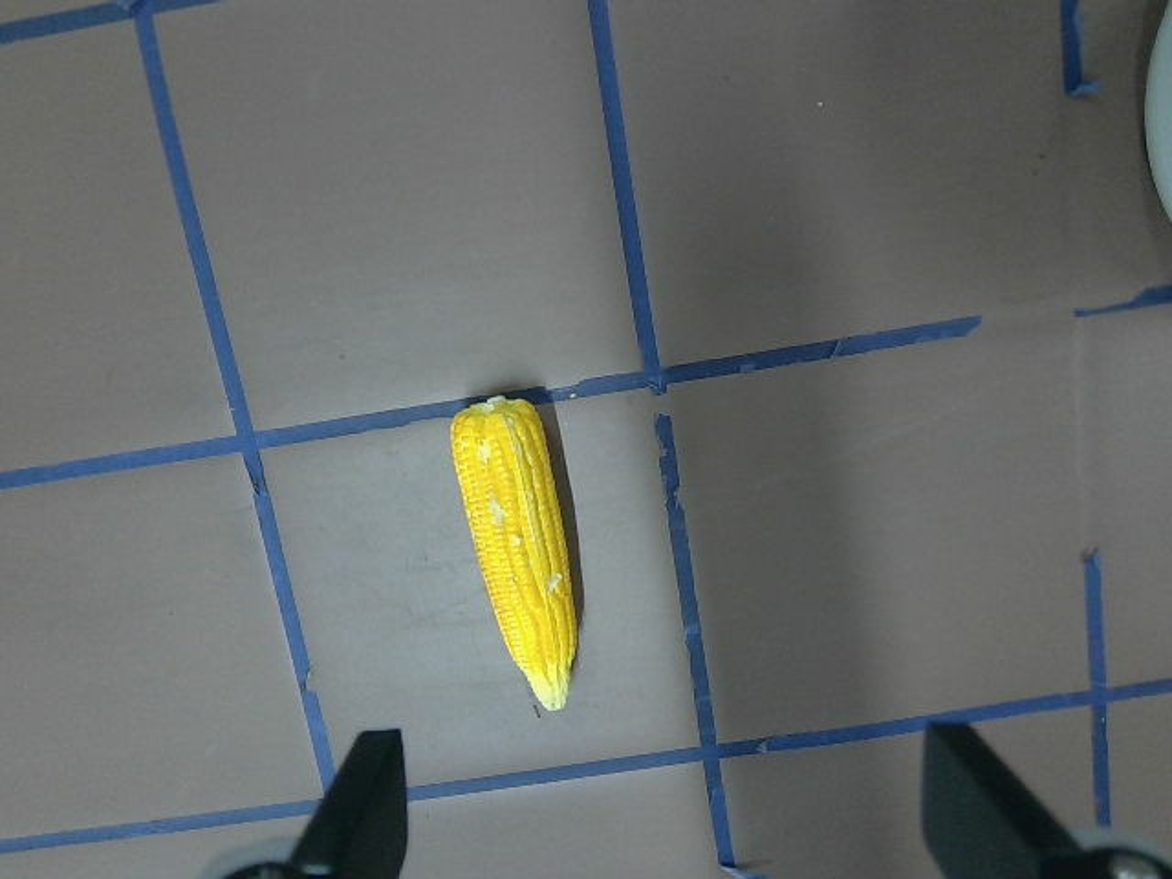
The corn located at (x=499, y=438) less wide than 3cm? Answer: No
